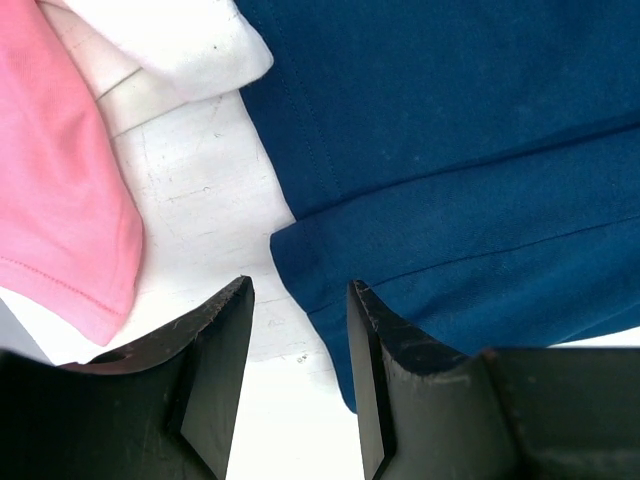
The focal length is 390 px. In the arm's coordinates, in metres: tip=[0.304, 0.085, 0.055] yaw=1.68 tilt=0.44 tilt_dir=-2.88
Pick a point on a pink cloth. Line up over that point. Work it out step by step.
Pink cloth: pixel (70, 219)
Where the gripper would land: (307, 242)
Gap right in the image: about -0.116 m
Gap up in the image: about 0.008 m
Image right, in the arm's axes = (cos(yaw), sin(yaw)) = (cos(1.68), sin(1.68)) = (-0.109, 0.994)
Image up, in the arm's axes = (-sin(yaw), cos(yaw)) = (-0.994, -0.109)
Move = gap right * image right + gap up * image up = -0.116 * (-0.109, 0.994) + 0.008 * (-0.994, -0.109) = (0.005, -0.116) m
New position = tip + move = (0.304, 0.085) + (0.005, -0.116) = (0.309, -0.031) m
Distance to move = sqrt(0.005^2 + (-0.116)^2) = 0.116 m
Already lined up (within 0.02 m)? 0.116 >= 0.02, so no
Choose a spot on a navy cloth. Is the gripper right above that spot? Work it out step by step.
Navy cloth: pixel (452, 142)
Where the gripper would land: (307, 242)
Gap right in the image: about 0.060 m
Gap up in the image: about 0.047 m
Image right, in the arm's axes = (cos(yaw), sin(yaw)) = (cos(1.68), sin(1.68)) = (-0.109, 0.994)
Image up, in the arm's axes = (-sin(yaw), cos(yaw)) = (-0.994, -0.109)
Move = gap right * image right + gap up * image up = 0.060 * (-0.109, 0.994) + 0.047 * (-0.994, -0.109) = (-0.053, 0.055) m
New position = tip + move = (0.304, 0.085) + (-0.053, 0.055) = (0.251, 0.140) m
Distance to move = sqrt((-0.053)^2 + 0.055^2) = 0.076 m
Lined up (within 0.02 m)? 0.076 >= 0.02, so no
